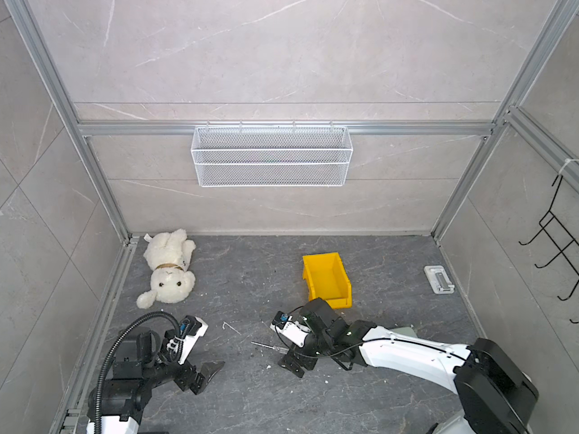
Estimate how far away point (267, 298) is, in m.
1.055
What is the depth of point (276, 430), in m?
0.808
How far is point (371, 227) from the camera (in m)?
1.264
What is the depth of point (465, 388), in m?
0.448
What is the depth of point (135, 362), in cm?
57.2
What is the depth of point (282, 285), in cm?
108.4
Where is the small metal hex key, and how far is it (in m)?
(232, 327), 0.988 m
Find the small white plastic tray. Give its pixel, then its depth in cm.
(436, 275), 109.9 cm
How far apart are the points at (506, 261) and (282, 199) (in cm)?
70.5
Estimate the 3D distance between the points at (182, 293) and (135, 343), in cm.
44.6
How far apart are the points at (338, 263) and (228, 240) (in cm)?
41.8
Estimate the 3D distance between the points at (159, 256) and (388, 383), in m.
0.770
